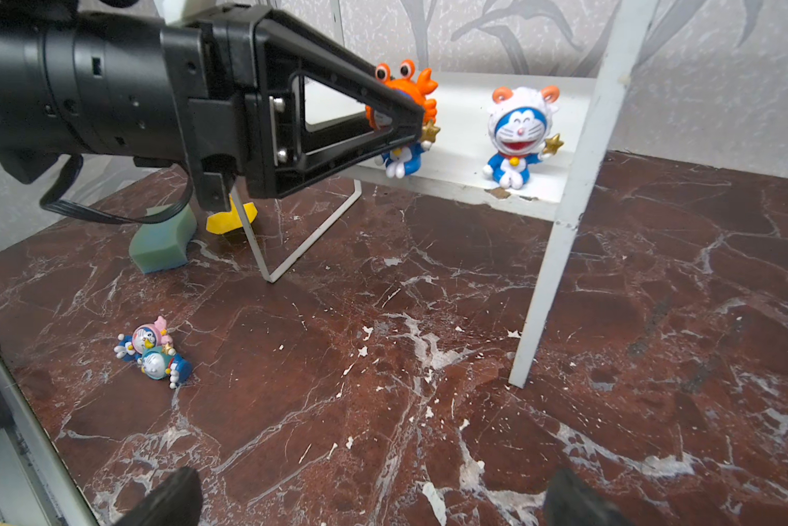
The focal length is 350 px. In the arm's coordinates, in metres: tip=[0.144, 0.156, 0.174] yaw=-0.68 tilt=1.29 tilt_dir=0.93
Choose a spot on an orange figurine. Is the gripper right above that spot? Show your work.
Orange figurine: at (403, 83)
Where the gripper would land: below the picture
Gap right in the picture ≈ 0.026 m
Gap up in the picture ≈ 0.151 m
Picture right, in the arm's axes = (cos(yaw), sin(yaw)) = (cos(-0.68), sin(-0.68)) = (0.778, -0.629)
Picture up, in the arm's axes = (-sin(yaw), cos(yaw)) = (0.629, 0.778)
Move = gap right × picture right + gap up × picture up = 0.026 × (0.778, -0.629) + 0.151 × (0.629, 0.778) = (0.115, 0.101) m
Target = tip + move = (0.144, 0.156) + (0.115, 0.101) = (0.259, 0.257) m
Length of the move = √(0.115² + 0.101²) = 0.153 m
Lined up (within 0.02 m)? 0.153 ≥ 0.02, so no
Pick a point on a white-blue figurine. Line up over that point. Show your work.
White-blue figurine: at (521, 132)
Where the gripper would land: below the picture
Gap right in the picture ≈ 0.083 m
Gap up in the picture ≈ 0.142 m
Picture right, in the arm's axes = (cos(yaw), sin(yaw)) = (cos(-0.68), sin(-0.68)) = (0.778, -0.629)
Picture up, in the arm's axes = (-sin(yaw), cos(yaw)) = (0.629, 0.778)
Move = gap right × picture right + gap up × picture up = 0.083 × (0.778, -0.629) + 0.142 × (0.629, 0.778) = (0.154, 0.058) m
Target = tip + move = (0.144, 0.156) + (0.154, 0.058) = (0.298, 0.214) m
Length of the move = √(0.154² + 0.058²) = 0.165 m
Lined up before moving (within 0.02 m)? 0.165 ≥ 0.02, so no
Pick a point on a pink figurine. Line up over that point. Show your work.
Pink figurine: at (147, 339)
Where the gripper would land: below the picture
Gap right in the picture ≈ -0.231 m
Gap up in the picture ≈ 0.179 m
Picture right, in the arm's axes = (cos(yaw), sin(yaw)) = (cos(-0.68), sin(-0.68)) = (0.778, -0.629)
Picture up, in the arm's axes = (-sin(yaw), cos(yaw)) = (0.629, 0.778)
Move = gap right × picture right + gap up × picture up = -0.231 × (0.778, -0.629) + 0.179 × (0.629, 0.778) = (-0.067, 0.285) m
Target = tip + move = (0.144, 0.156) + (-0.067, 0.285) = (0.077, 0.441) m
Length of the move = √((-0.067)² + 0.285²) = 0.293 m
Lined up before moving (within 0.02 m)? 0.293 ≥ 0.02, so no
